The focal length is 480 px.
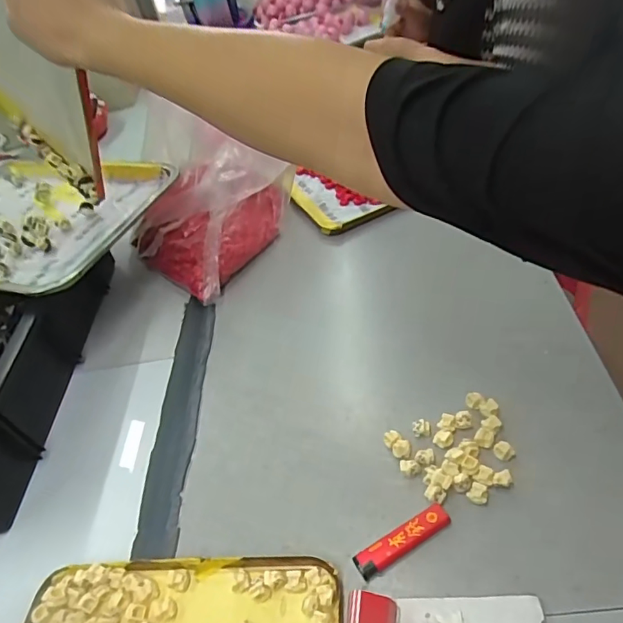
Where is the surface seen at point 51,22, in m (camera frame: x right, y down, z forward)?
(-0.184, -0.200, 0.389)

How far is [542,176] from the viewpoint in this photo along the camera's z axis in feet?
0.779

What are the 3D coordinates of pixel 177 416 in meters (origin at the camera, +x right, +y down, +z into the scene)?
(-0.135, 0.111, 0.480)

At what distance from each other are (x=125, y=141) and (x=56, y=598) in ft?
2.786

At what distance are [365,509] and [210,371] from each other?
232 millimetres

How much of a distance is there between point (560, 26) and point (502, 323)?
44.5 centimetres

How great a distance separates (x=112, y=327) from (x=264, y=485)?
0.349 m

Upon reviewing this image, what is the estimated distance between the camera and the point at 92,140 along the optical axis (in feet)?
1.700

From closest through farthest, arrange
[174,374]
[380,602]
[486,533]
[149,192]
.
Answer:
[380,602] < [486,533] < [174,374] < [149,192]

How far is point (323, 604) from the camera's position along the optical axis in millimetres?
305

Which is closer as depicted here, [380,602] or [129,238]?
[380,602]

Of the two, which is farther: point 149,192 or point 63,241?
point 149,192

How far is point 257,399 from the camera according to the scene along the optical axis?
0.474m

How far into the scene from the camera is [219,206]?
2.100 feet

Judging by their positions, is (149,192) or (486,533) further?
(149,192)

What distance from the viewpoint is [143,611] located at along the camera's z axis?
330mm

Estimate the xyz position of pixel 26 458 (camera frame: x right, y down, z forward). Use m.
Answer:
(-0.271, 0.144, 0.449)

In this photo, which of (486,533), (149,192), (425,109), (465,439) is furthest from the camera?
(149,192)

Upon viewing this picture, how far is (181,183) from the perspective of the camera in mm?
647

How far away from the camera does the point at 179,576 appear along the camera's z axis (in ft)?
1.134

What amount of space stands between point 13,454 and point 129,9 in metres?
1.315

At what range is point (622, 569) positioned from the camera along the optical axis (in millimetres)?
299

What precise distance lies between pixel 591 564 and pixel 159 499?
352mm
